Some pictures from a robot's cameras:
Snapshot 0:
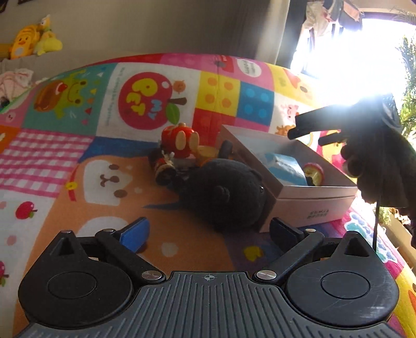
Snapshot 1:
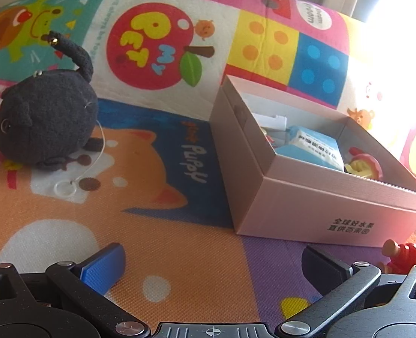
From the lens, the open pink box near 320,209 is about 19 cm away.
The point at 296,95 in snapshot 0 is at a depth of 49 cm.
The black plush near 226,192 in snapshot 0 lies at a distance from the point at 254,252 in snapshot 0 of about 7 cm.
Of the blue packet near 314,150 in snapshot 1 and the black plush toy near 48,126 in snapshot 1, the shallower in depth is the black plush toy.
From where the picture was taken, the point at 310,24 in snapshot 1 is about 40 cm away.
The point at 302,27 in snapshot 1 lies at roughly 40 cm from the camera.
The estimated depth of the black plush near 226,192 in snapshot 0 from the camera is 20 cm.
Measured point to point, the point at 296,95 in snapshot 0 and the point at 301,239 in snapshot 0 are 52 cm apart.
